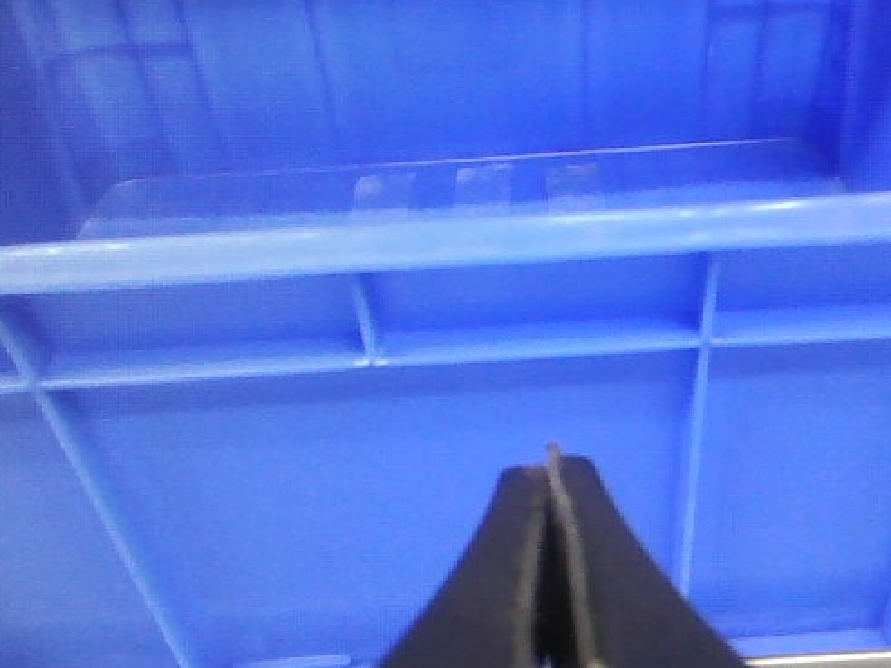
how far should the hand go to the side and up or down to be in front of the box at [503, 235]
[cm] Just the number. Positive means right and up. [-0.7, +2.3]
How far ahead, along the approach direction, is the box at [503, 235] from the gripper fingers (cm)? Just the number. 5.7
